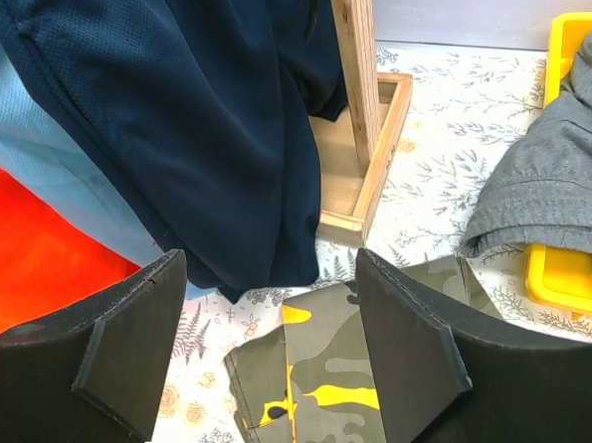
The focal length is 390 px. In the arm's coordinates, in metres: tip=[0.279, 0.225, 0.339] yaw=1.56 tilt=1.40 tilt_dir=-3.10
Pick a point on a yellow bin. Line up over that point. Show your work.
Yellow bin: pixel (559, 273)
Spot straight below the gripper: (357, 366)
Error right in the picture ~ 0.214 m
Error up in the picture ~ 0.086 m
Picture right, in the arm's axes = (cos(yaw), sin(yaw)) = (cos(1.56), sin(1.56)) = (0.011, 1.000)
Picture up, in the arm's axes = (-sin(yaw), cos(yaw)) = (-1.000, 0.011)
Move = error right * picture right + error up * picture up = 0.214 * (0.011, 1.000) + 0.086 * (-1.000, 0.011) = (-0.084, 0.215) m
Goal = tip + move = (0.279, 0.225) + (-0.084, 0.215) = (0.195, 0.440) m
Length of the move = sqrt((-0.084)**2 + 0.215**2) = 0.231 m
Lined up already (within 0.02 m)? 0.231 >= 0.02, so no
